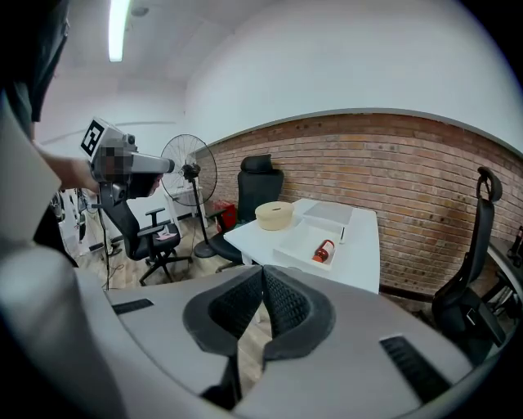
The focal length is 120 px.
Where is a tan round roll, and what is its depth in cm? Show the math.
Location: (274, 214)
Edge pixels: (256, 216), (292, 216)
Span in pixels = 292 - 256 = 36 px
Physical span ≈ 18.1 cm
Depth = focal length × physical span / span in pixels = 120 × 18.1 / 36 = 60.3 cm
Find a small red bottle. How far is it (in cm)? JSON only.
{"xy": [324, 250], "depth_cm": 35.0}
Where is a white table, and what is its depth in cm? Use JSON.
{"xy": [363, 254], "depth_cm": 36.6}
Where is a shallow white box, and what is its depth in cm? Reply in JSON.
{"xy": [298, 243], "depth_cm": 45.7}
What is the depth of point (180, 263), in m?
1.38
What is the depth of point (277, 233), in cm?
56.4
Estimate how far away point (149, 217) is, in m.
2.03
